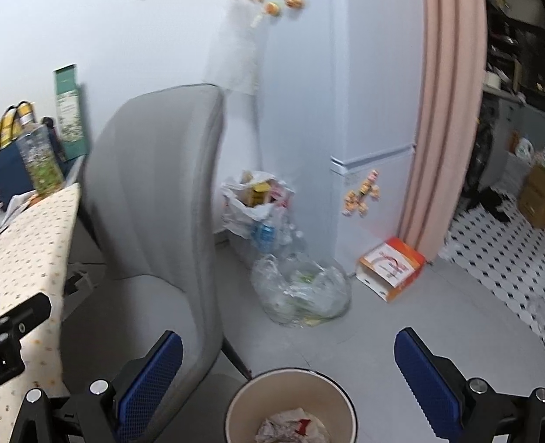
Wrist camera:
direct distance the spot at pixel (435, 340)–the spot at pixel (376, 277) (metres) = 0.378
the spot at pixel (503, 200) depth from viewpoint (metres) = 1.713
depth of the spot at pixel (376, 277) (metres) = 1.075
